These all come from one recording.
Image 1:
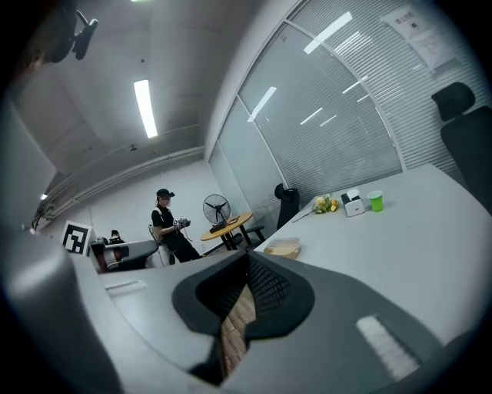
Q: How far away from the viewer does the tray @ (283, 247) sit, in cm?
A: 47 cm.
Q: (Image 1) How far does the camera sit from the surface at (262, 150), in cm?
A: 140 cm.
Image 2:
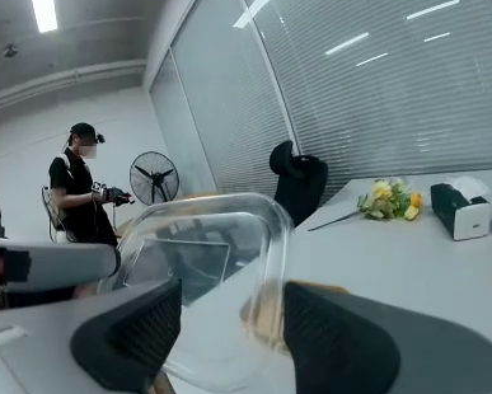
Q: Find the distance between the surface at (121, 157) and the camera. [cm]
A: 227 cm.
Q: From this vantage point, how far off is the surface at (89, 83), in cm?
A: 197 cm.
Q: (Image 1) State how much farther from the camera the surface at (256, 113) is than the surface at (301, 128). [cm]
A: 30 cm.
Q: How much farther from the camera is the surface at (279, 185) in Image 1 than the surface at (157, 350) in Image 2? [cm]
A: 105 cm.
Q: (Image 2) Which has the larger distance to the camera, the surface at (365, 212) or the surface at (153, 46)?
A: The surface at (153, 46).
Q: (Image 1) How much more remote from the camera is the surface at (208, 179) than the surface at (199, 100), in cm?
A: 95 cm.
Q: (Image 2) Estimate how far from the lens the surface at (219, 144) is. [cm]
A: 161 cm.
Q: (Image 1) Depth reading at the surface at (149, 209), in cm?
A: 236 cm.
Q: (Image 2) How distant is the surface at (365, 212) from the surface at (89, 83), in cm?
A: 338 cm.
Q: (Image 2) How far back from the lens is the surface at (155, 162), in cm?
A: 229 cm.
